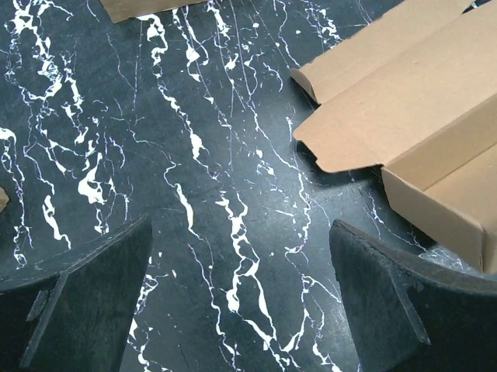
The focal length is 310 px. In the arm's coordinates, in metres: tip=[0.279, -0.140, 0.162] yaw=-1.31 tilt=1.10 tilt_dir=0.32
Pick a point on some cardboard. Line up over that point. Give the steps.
Cardboard: at (409, 108)
Spot straight below the gripper: (258, 242)
Offset right in the image: about 0.137 m
Offset up in the image: about 0.115 m
Image right, in the arm's axes = (cos(yaw), sin(yaw)) = (cos(-1.31), sin(-1.31)) = (0.258, -0.966)
Image up, in the arm's axes = (-sin(yaw), cos(yaw)) = (0.966, 0.258)
Move = offset right * image right + offset up * image up = 0.137 * (0.258, -0.966) + 0.115 * (0.966, 0.258) = (0.146, -0.103) m
Target = tip + move = (0.279, -0.140) + (0.146, -0.103) = (0.425, -0.243) m
Distance to move = sqrt(0.146^2 + (-0.103)^2) = 0.179 m
Lined up before moving (within 0.02 m)? 0.179 >= 0.02, so no
